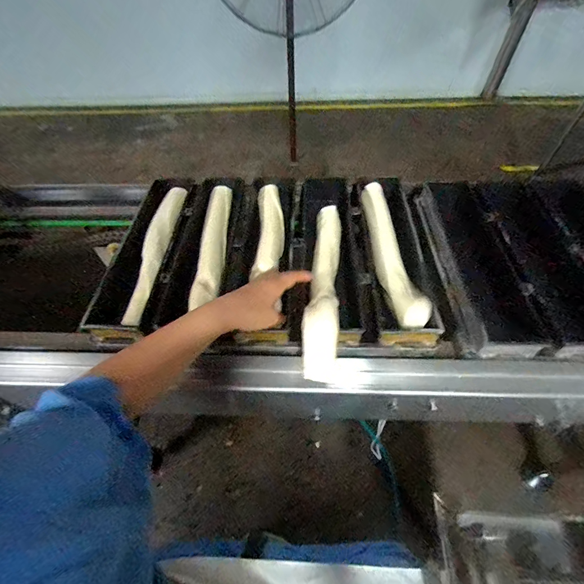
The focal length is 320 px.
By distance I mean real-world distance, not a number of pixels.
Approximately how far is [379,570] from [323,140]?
1923 mm

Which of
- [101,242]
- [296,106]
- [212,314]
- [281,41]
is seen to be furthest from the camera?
[296,106]

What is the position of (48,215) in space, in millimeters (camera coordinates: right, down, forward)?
(-563, -177, 745)

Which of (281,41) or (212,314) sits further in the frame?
(281,41)

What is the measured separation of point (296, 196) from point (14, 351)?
0.586m

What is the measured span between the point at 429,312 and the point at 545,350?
17.8cm

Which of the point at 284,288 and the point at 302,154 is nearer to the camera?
the point at 284,288

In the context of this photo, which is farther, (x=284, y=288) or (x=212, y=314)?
(x=284, y=288)

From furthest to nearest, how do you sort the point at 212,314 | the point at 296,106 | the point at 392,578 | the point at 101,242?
the point at 296,106 → the point at 101,242 → the point at 392,578 → the point at 212,314

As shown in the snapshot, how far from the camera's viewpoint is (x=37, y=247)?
2.731 feet

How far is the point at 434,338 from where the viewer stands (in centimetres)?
47.7

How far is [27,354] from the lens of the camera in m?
0.524

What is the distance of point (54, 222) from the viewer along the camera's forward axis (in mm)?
767

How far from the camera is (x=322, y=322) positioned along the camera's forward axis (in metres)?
0.450

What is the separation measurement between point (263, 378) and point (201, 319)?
0.553 ft

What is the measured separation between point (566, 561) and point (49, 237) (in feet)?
3.913

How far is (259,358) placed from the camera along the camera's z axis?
50.6 cm

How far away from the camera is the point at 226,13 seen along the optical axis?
135.8cm

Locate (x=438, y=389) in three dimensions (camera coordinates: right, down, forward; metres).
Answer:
(0.220, 0.147, 0.486)

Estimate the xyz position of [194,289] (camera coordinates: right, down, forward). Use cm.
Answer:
(-16.5, -0.4, 54.6)

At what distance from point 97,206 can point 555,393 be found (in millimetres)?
942

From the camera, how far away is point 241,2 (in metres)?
1.402

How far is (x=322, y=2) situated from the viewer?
4.656 ft
